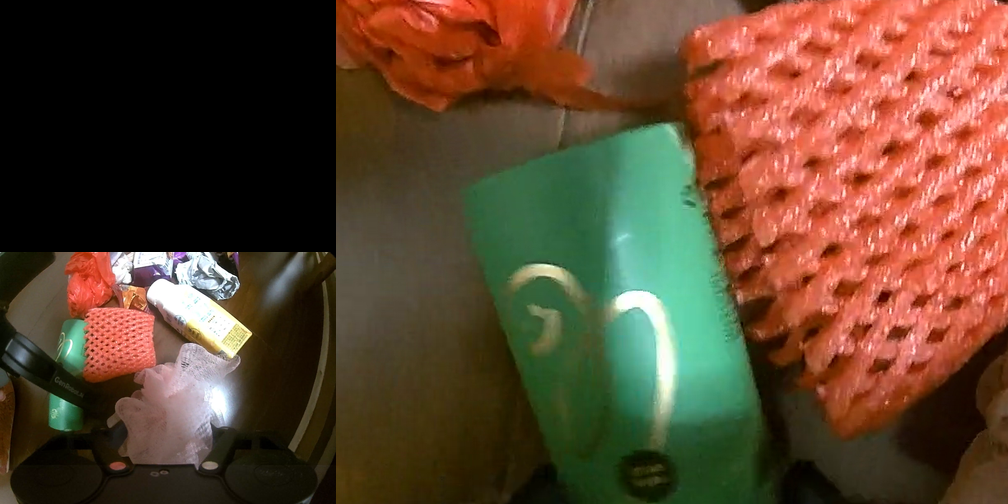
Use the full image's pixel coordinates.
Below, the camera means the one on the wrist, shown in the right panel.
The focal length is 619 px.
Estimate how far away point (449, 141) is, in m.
0.132
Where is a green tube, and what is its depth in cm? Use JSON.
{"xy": [618, 351], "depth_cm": 10.7}
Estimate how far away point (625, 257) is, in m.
0.103
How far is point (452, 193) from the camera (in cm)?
13.5
